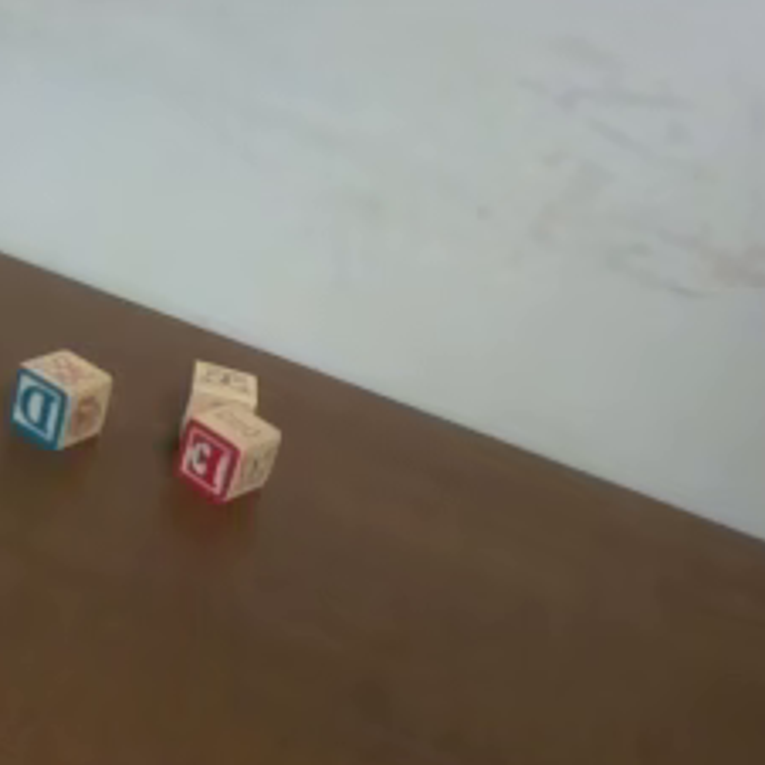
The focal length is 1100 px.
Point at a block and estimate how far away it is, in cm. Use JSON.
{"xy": [62, 397], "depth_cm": 46.6}
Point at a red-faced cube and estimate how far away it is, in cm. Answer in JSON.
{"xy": [228, 448], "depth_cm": 46.9}
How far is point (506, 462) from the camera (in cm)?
60.7
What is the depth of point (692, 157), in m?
0.547
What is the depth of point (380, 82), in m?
0.568
